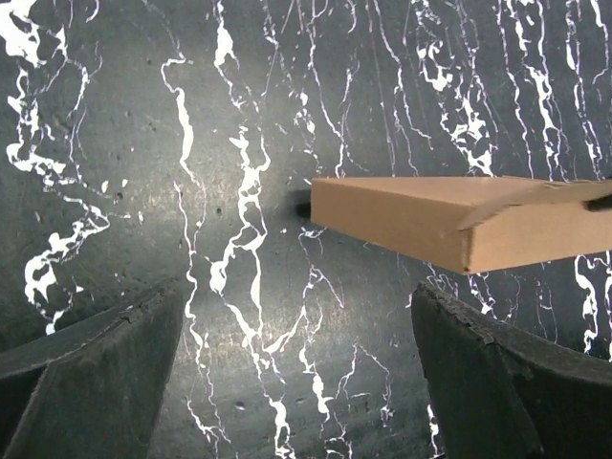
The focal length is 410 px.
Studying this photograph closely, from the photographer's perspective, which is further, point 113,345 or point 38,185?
point 38,185

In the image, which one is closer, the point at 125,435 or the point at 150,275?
the point at 125,435

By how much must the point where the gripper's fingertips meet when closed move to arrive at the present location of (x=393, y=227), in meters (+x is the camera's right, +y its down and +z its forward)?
(0.050, -0.020, 0.069)

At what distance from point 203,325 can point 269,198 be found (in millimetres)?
99

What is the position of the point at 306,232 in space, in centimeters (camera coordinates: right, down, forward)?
(0.0, 0.3, 30.8)

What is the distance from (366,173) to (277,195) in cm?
7.8

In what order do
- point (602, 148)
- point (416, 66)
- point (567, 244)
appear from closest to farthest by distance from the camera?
point (567, 244) → point (416, 66) → point (602, 148)

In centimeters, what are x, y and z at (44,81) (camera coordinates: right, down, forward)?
(-15.9, -9.0, 24.8)

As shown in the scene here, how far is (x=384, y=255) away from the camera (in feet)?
1.096

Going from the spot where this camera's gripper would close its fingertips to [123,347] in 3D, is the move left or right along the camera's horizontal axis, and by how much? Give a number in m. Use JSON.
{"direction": "left", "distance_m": 0.040}

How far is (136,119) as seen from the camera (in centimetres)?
26.7

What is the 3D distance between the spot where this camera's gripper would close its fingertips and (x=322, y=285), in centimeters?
16.5

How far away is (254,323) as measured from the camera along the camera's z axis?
290mm

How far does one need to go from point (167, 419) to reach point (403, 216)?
197mm

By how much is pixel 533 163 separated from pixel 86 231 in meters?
0.394

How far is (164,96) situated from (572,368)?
273mm

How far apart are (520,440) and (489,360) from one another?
1.6 centimetres

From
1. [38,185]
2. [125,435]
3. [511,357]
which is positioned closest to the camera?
[511,357]

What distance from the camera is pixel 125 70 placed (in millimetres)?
266

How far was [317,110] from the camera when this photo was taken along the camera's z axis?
0.318 metres

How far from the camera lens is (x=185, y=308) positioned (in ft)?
0.894

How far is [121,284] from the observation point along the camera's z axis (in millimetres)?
258

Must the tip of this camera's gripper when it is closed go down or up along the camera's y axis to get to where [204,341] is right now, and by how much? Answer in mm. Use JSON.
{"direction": "down", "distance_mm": 56}

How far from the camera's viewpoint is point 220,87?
0.289m

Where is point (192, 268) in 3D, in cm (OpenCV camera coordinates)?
(-7.6, 2.6, 27.5)

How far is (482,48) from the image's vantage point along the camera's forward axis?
387mm

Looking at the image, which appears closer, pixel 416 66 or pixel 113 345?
pixel 113 345
